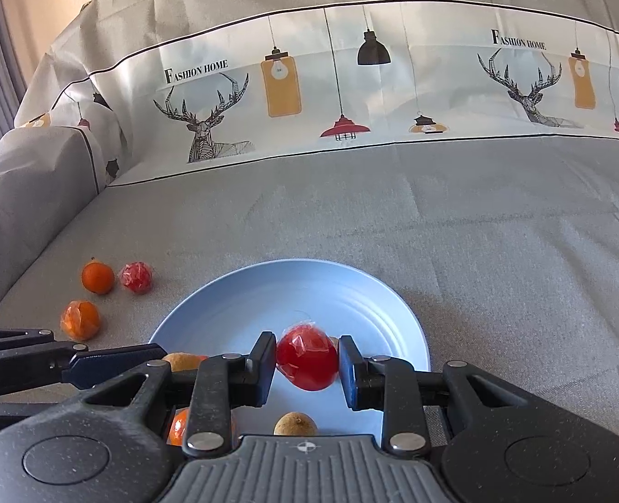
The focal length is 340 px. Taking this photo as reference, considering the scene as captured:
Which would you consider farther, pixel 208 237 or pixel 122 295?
pixel 208 237

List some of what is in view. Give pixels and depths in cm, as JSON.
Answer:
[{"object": "wrapped red fruit", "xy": [307, 357], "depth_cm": 13.0}]

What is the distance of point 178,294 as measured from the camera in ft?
1.021

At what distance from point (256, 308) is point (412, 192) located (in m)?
0.221

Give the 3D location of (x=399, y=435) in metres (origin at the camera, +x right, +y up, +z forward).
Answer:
(0.018, -0.036, 0.058)

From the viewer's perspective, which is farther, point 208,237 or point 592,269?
point 208,237

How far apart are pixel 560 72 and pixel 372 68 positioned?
1.265 ft

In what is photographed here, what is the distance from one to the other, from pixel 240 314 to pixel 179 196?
0.268 meters

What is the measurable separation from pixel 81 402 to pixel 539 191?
0.446m

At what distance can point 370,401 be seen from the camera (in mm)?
91

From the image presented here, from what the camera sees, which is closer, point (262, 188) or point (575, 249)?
point (575, 249)

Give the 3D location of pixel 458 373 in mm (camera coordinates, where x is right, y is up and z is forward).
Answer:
(41, -33, 83)

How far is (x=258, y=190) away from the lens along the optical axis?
439 mm

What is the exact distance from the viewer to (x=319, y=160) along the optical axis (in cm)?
47.3

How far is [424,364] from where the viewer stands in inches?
7.32

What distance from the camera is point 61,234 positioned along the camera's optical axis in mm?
421

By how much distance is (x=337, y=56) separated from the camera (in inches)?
20.47

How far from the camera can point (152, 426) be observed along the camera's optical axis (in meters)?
0.063
